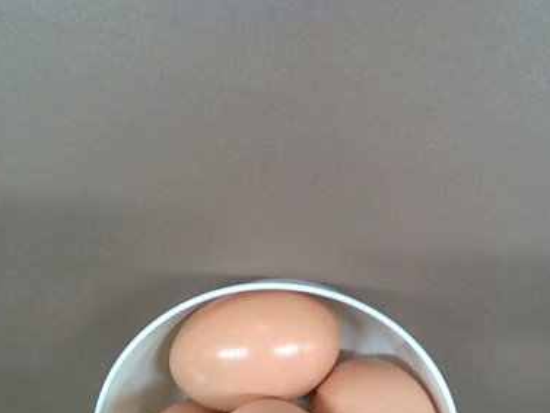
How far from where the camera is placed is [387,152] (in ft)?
0.673

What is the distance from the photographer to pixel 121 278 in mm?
218

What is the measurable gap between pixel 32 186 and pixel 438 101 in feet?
0.495

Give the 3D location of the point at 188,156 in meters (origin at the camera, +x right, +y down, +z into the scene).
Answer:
(-0.031, -0.018, 0.210)

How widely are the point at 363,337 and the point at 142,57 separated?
128 mm

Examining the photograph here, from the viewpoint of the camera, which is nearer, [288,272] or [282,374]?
[282,374]

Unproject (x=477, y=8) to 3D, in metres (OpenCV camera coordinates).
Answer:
(0.070, -0.068, 0.197)

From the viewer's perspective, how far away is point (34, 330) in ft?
0.733

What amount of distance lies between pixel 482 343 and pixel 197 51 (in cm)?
15.2

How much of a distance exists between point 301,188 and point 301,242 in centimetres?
2.0

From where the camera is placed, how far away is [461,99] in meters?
0.201

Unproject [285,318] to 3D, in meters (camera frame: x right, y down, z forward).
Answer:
(0.004, 0.038, 0.188)

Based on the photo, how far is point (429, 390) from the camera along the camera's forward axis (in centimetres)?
19.3

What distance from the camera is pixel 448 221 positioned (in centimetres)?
20.7

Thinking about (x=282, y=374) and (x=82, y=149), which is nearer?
(x=282, y=374)

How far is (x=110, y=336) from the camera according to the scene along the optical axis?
22.2 centimetres

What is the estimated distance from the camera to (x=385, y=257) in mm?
210

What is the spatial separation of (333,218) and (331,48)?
0.196ft

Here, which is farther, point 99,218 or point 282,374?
point 99,218

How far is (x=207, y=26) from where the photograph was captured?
203 mm
